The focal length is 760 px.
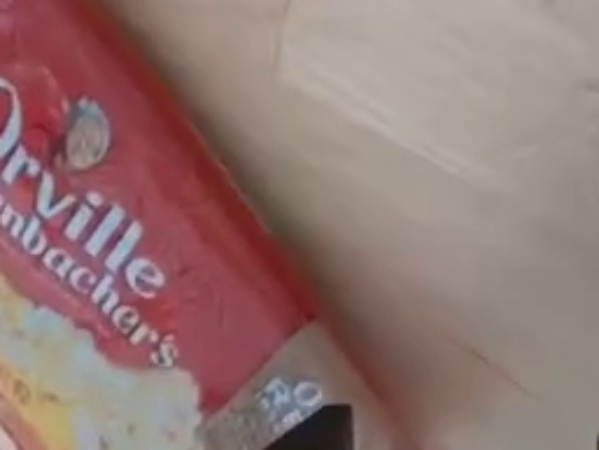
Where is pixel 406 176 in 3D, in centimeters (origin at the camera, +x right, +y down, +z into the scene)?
(1.7, -0.8, 11.8)

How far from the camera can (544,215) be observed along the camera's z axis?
108 mm

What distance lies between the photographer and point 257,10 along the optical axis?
12.2cm

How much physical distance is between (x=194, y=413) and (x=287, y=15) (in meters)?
0.073

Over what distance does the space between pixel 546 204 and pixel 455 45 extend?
0.026 metres

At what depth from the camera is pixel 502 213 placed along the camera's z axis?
0.112 metres

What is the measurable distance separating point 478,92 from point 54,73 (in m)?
0.072

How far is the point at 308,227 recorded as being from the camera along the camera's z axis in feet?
0.431

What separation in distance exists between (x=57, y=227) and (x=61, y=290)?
0.014m

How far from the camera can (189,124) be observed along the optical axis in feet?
0.441

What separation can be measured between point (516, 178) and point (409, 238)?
0.069 ft

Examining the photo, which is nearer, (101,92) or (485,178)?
(485,178)

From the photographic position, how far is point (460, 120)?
0.110 meters

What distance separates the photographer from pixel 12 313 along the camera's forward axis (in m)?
0.162

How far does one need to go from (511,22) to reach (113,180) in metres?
0.070

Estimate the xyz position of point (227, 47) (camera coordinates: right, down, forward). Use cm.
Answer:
(-1.1, -2.8, 12.7)

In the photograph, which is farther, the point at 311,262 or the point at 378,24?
the point at 311,262

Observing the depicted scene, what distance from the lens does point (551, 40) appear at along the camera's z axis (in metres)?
0.100

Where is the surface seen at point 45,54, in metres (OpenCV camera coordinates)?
(-0.042, -0.028, 0.136)

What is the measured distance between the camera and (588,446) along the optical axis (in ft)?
0.385

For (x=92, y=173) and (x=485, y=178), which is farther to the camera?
(x=92, y=173)
